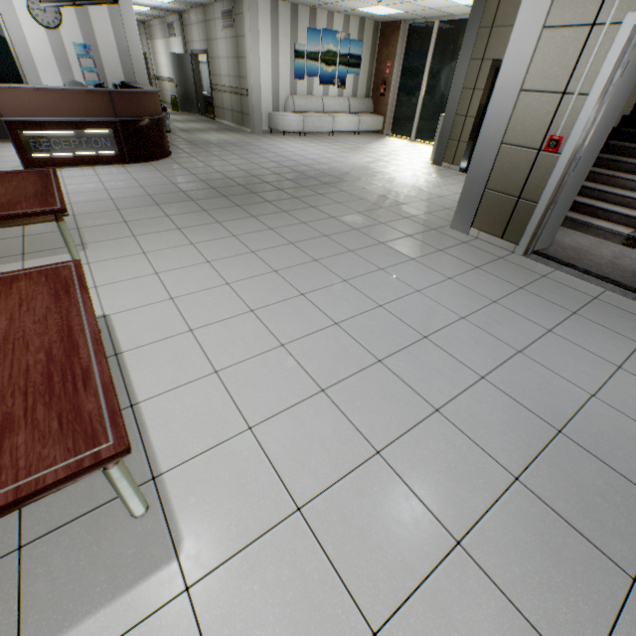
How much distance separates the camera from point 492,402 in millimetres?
2018

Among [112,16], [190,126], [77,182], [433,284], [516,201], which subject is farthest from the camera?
[190,126]

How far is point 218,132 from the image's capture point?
1027 cm

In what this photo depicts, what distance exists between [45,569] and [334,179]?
6486 mm

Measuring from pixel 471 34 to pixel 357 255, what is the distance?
6.58 meters

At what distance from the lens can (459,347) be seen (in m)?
2.43

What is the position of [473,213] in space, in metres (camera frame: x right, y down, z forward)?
(2.04, -1.38, 4.18)

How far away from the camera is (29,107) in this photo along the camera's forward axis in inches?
200

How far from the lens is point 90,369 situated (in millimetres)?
1340

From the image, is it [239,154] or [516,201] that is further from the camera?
[239,154]

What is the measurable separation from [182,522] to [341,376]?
1162 millimetres

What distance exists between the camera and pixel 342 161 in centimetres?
781

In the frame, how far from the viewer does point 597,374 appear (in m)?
2.29

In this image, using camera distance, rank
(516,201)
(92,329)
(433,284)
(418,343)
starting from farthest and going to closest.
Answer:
(516,201), (433,284), (418,343), (92,329)

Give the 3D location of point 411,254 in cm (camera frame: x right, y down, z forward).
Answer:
(110, -74, 372)

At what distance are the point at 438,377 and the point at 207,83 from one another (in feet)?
61.5

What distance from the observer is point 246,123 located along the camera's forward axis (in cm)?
1077

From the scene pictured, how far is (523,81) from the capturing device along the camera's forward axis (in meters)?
3.34

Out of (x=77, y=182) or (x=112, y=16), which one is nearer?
(x=77, y=182)

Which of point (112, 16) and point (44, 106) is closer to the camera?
point (44, 106)

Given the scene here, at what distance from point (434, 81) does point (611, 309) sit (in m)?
10.6

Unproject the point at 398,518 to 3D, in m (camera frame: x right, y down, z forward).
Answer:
(0.37, 0.91, 1.45)

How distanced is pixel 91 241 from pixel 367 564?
12.8ft
